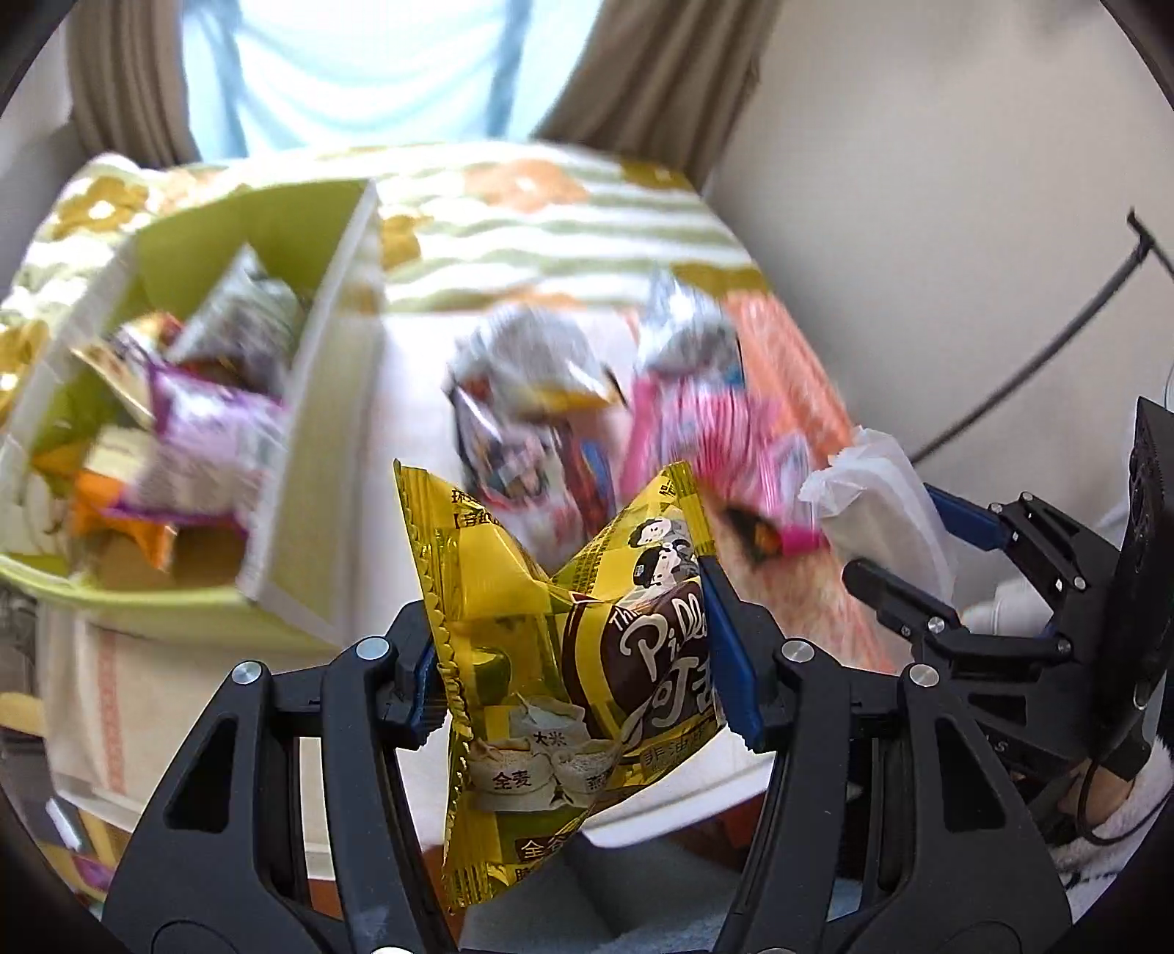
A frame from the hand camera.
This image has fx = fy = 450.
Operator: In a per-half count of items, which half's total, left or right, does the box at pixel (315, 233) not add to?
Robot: Right
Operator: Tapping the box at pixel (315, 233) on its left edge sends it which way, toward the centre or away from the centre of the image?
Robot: Toward the centre
